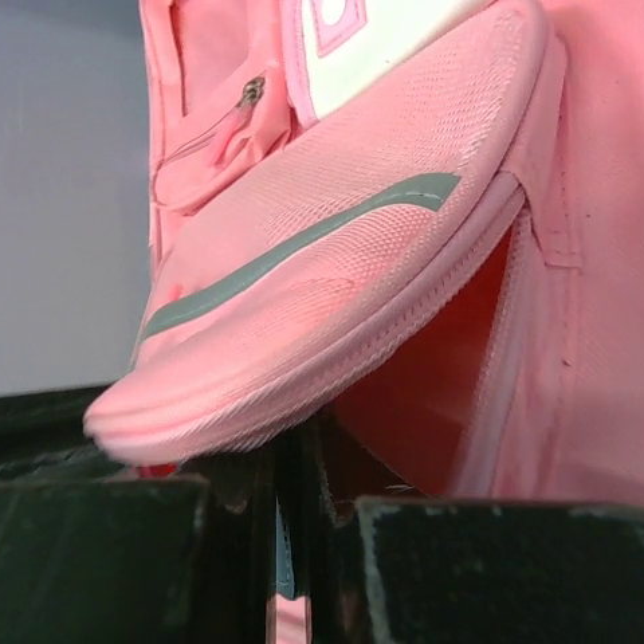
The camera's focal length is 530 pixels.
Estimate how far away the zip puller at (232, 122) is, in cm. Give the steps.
Actual size ≈ 5.2 cm
Endpoints: (207, 160), (263, 78)
Apparent size = √((263 − 207)² + (160 − 78)²) = 99 px
Distance from the camera = focal length × actual size ÷ apparent size = 530 × 5.2 ÷ 99 = 27.8 cm
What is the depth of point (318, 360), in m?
0.088
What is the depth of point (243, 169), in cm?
25.9
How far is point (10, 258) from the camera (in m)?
0.513
